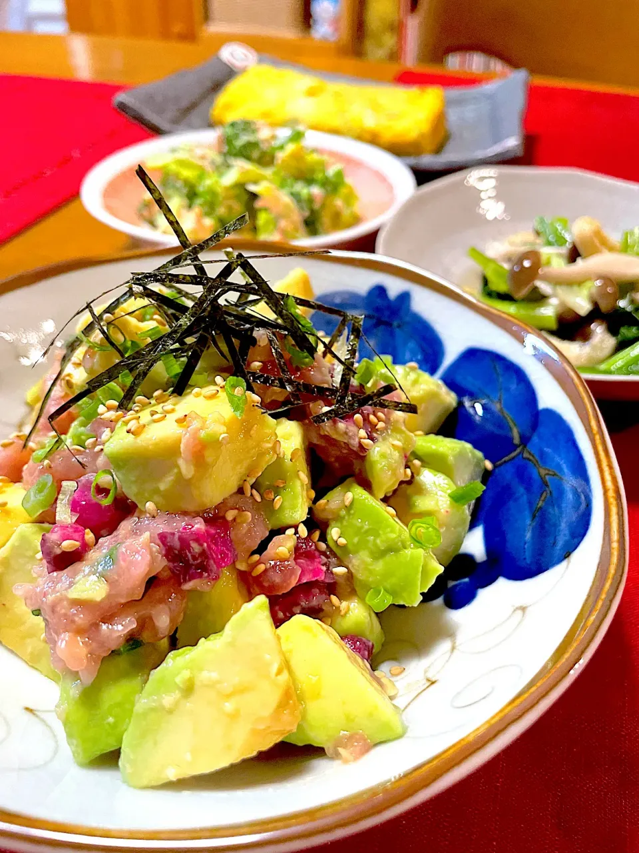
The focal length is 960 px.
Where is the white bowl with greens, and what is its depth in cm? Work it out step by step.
Location: (251, 182)
Endpoints: (82, 185), (415, 185)
Size in the image = 415 − 82 = 333 px
True size ≈ 12.3 cm
Distance = focal length × true size ÷ size in the image = 960 × 12.3 ÷ 333 = 35.5 cm
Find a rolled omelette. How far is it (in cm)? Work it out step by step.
Location: (338, 108)
Endpoints: (221, 91), (444, 124)
Size in the image = √((444 − 221)² + (124 − 91)²) = 225 px
True size ≈ 10.0 cm
Distance = focal length × true size ÷ size in the image = 960 × 10.0 ÷ 225 = 42.7 cm
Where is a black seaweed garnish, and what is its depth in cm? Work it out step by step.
Location: (221, 330)
Endpoints: (81, 310), (415, 408)
Size in the image = √((415 − 81)² + (408 − 310)²) = 348 px
True size ≈ 8.3 cm
Distance = focal length × true size ÷ size in the image = 960 × 8.3 ÷ 348 = 22.9 cm
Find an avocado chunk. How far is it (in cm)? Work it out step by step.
Location: (212, 703)
Endpoints: (125, 780), (279, 643)
Size in the image = √((279 − 125)² + (780 − 643)²) = 206 px
True size ≈ 4.1 cm
Distance = focal length × true size ÷ size in the image = 960 × 4.1 ÷ 206 = 19.1 cm
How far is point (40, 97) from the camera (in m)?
0.439
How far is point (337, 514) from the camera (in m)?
0.220
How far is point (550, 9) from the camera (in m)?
0.489
